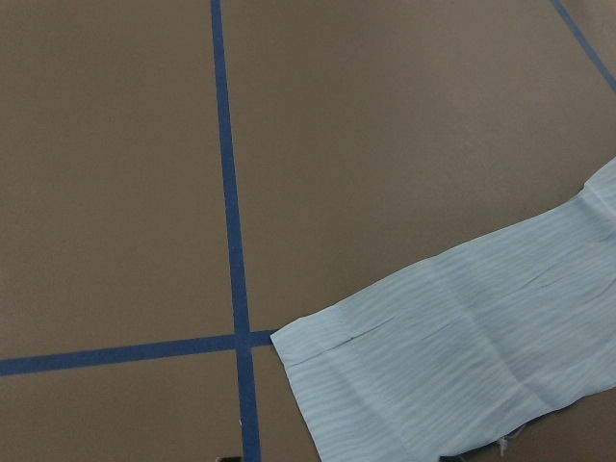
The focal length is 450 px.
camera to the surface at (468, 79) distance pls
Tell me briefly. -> Depth: 443 millimeters.
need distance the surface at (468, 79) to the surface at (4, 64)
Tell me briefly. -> Just about 428 millimeters.
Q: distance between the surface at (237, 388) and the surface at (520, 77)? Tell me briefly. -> Best guess: 403 millimeters.
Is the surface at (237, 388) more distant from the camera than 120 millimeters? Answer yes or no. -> Yes
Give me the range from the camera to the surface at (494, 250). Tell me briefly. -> Around 344 millimeters.
